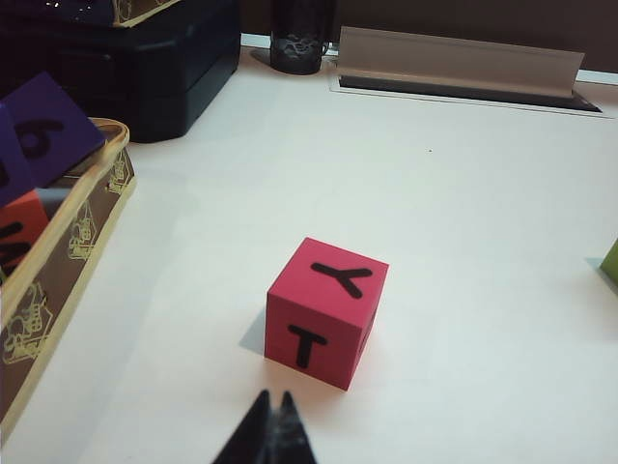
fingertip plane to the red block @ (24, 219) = 6 in.
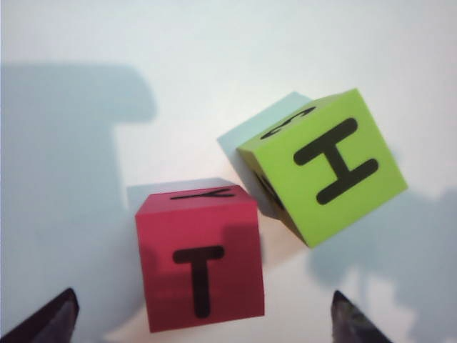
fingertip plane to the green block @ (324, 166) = 2 in.
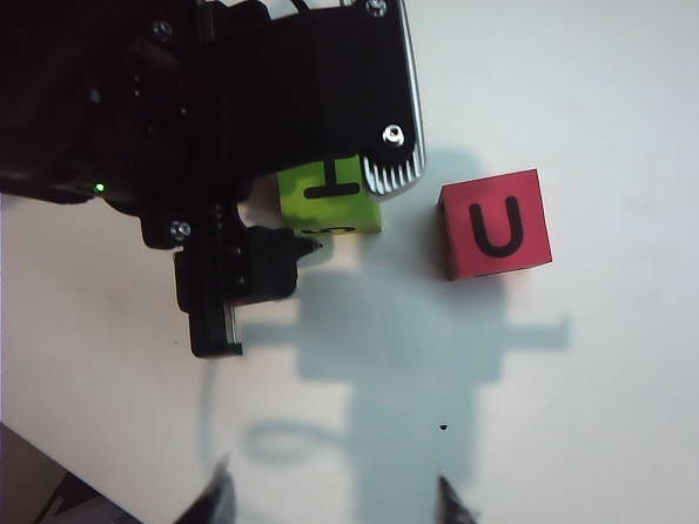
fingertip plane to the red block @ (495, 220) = 8 in.
